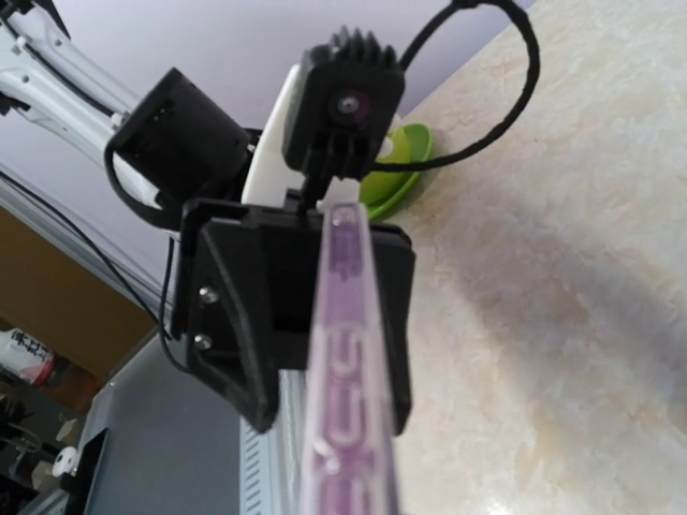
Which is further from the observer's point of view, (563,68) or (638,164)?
(563,68)

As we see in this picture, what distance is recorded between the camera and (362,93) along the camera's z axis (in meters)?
0.18

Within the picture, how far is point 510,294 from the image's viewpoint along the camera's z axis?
1.246 ft

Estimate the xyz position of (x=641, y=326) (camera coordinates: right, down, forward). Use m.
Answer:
(0.173, 0.039, 0.287)

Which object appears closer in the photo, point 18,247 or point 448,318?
point 448,318

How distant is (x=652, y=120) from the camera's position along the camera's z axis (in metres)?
0.38

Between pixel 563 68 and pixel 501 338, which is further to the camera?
pixel 563 68

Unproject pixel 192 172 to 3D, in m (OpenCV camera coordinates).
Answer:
(-0.074, -0.043, 0.270)

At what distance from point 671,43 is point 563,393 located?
12.77 inches

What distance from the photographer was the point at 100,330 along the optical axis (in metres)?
1.52

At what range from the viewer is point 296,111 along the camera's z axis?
18.5cm

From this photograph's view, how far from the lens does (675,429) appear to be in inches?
9.35

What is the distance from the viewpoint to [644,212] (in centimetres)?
33.3

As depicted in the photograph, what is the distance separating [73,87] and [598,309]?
0.37 meters

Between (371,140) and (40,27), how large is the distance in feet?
0.94

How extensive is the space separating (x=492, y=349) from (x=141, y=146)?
0.835ft

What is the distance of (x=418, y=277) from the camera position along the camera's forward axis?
47.1 centimetres
